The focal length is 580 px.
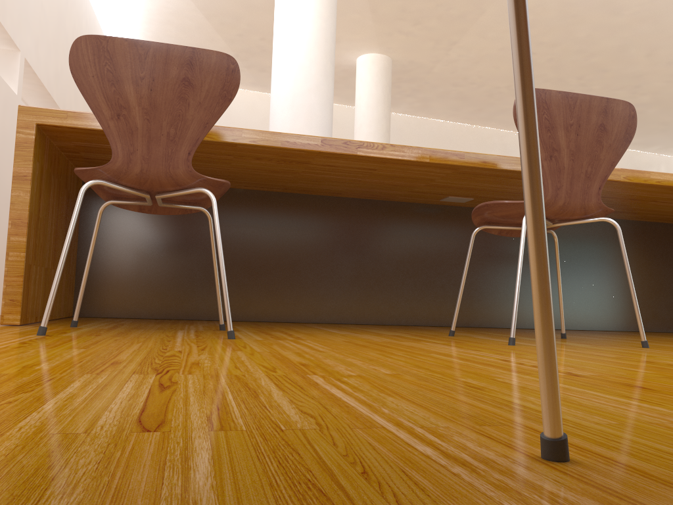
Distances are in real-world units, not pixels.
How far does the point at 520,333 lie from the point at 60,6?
396 centimetres

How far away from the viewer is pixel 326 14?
152 inches

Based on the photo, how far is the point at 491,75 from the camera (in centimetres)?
726

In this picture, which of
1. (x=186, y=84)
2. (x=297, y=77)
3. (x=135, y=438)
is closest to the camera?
(x=135, y=438)

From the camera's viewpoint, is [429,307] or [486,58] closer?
[429,307]

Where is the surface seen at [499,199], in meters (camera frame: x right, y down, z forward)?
(0.70, -0.23, 2.51)

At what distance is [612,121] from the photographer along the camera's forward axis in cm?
163

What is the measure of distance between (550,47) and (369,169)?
5389 mm

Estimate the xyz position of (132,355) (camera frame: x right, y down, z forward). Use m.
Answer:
(-0.32, 0.16, 0.92)

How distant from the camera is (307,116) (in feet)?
12.3

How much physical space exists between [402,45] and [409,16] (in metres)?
0.62

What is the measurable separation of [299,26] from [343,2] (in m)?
2.22

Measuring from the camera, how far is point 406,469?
13.3 inches

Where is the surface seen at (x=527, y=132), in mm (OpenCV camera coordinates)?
(117, -73, 356)

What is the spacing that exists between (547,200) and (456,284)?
1118mm

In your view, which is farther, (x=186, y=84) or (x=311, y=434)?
(x=186, y=84)

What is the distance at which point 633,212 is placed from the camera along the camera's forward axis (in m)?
2.72

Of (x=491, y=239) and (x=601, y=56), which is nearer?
(x=491, y=239)

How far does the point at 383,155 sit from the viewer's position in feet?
6.11

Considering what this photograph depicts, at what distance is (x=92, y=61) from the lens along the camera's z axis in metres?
1.34

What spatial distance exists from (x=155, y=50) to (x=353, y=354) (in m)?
0.85

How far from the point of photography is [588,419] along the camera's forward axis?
0.51 meters

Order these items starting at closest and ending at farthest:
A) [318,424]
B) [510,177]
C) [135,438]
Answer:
[135,438], [318,424], [510,177]
